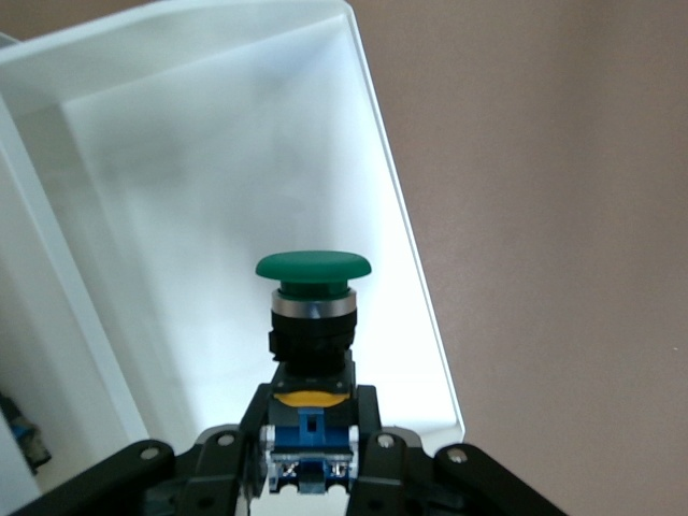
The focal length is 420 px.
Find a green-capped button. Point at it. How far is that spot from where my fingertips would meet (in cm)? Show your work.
Where the fingertips would meet: at (319, 411), depth ≈ 16.4 cm
Green-capped button: at (312, 274), depth ≈ 13.4 cm
Ahead = object depth - fingertip depth = 13.4 - 16.4 = -3.0 cm
Right of the fingertips ≈ 0.0 cm
Down from the fingertips ≈ -5.5 cm
Distance = √(ahead² + right² + down²) = √((-3.0)² + 0.0² + (-5.5)²) = 6.3 cm
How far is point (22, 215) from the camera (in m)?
0.20
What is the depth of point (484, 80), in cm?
29.3
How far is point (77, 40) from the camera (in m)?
0.17
